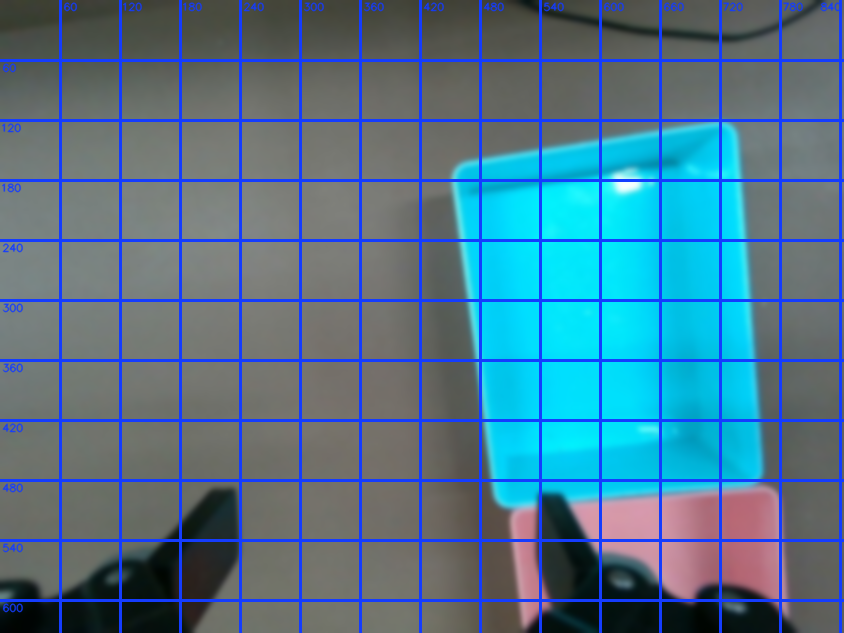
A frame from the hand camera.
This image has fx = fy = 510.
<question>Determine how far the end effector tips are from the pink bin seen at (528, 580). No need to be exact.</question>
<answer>44 cm</answer>
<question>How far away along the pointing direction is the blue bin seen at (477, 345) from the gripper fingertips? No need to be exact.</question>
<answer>30 cm</answer>
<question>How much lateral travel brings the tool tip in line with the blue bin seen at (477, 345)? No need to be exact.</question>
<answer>Right: 6 cm</answer>
